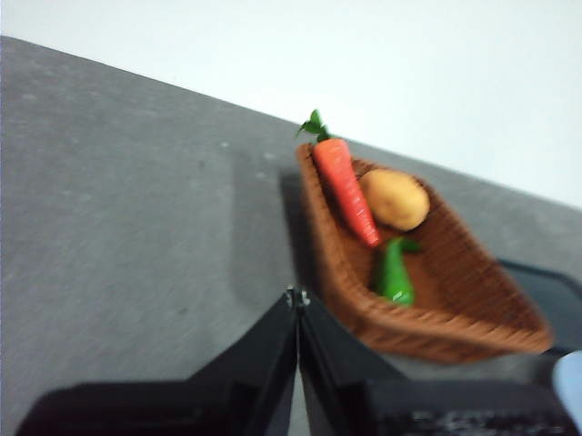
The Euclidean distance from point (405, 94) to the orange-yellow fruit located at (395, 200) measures 0.391 m.
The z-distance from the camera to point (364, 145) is 0.821 m.
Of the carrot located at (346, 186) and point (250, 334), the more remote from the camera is the carrot located at (346, 186).
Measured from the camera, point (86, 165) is 0.404 m away.
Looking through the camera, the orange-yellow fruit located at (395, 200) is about 0.477 m away.
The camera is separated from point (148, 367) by 0.251 m.
